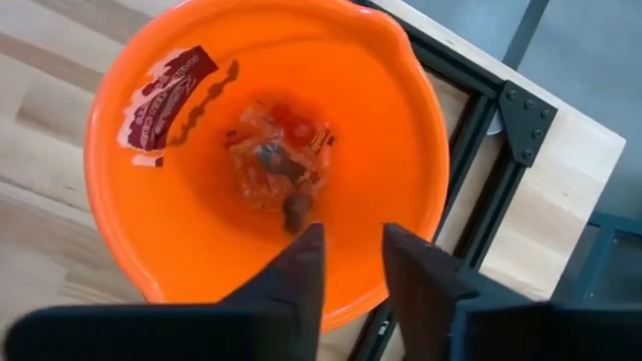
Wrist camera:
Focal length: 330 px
the orange cup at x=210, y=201 sideways distance from gripper = Left 4 in.
the orange cup axial distance ahead of gripper = 5 in.
